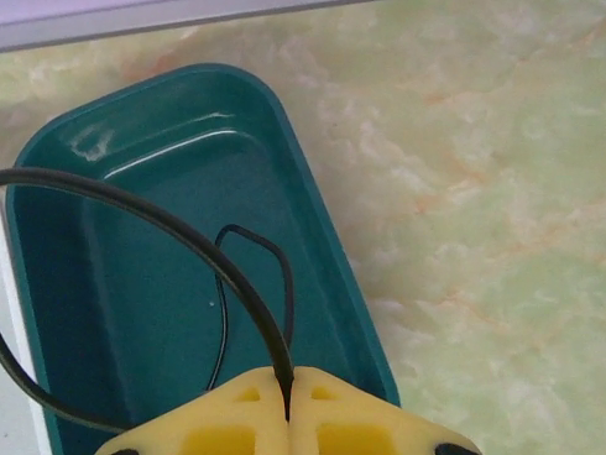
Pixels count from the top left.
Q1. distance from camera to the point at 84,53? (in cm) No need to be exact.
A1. Looks like 35 centimeters.

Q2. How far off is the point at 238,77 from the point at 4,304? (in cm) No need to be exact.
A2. I'd say 22 centimeters.

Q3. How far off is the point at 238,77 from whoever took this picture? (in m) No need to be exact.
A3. Roughly 0.26 meters.

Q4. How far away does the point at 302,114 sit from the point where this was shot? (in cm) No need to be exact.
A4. The camera is 33 centimeters from the point at 302,114.

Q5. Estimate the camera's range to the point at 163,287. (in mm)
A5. It's roughly 305 millimeters from the lens.

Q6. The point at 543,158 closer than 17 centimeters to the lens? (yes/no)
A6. No.

